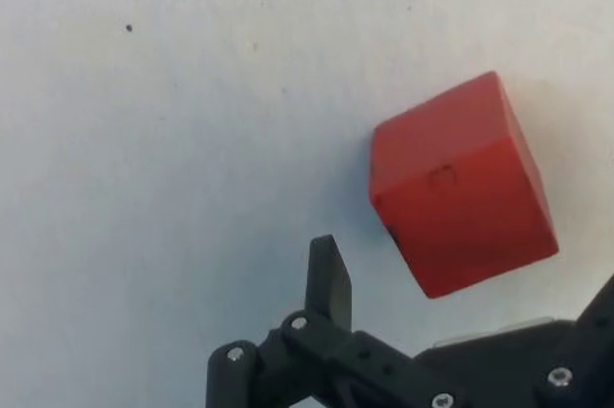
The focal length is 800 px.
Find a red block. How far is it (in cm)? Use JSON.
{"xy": [457, 192], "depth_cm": 25.2}
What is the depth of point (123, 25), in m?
0.275
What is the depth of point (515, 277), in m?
0.338
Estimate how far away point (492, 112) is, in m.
0.256
